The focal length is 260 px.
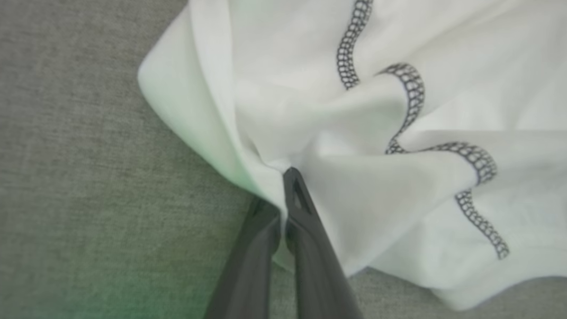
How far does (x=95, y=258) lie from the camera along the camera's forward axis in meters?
0.081

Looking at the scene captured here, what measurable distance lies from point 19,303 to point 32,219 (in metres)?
0.027

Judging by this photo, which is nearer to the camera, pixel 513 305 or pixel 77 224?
pixel 77 224

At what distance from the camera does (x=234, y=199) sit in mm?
95

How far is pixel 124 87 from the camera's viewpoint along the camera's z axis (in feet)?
0.291

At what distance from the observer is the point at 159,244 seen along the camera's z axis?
8.7cm

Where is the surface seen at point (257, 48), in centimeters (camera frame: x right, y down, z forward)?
(-1.1, -4.6, 10.5)

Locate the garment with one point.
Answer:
(410, 108)

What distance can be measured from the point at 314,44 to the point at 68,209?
0.107 metres

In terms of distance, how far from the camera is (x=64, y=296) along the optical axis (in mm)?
78

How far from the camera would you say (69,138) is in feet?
0.270

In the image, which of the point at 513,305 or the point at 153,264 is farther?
the point at 513,305

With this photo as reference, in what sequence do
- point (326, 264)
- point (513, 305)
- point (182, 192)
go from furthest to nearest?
point (513, 305) > point (182, 192) > point (326, 264)

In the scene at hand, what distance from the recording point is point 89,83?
0.282 feet

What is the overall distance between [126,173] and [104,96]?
0.028 metres

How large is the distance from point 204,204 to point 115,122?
0.042 metres

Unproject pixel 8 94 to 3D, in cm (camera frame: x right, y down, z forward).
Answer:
(-9.2, -2.2, 7.9)

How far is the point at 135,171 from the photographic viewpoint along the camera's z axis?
0.088 metres
